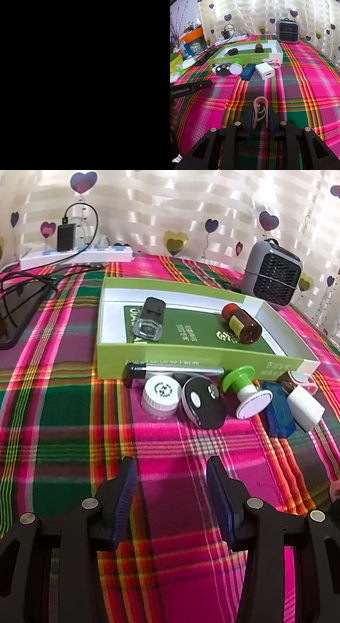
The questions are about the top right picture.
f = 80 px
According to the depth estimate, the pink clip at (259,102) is 123mm from the camera.
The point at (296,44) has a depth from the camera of 340mm.
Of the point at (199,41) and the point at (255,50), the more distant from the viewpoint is the point at (199,41).
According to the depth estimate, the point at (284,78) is 175mm from the camera.
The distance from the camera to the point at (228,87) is 179mm.
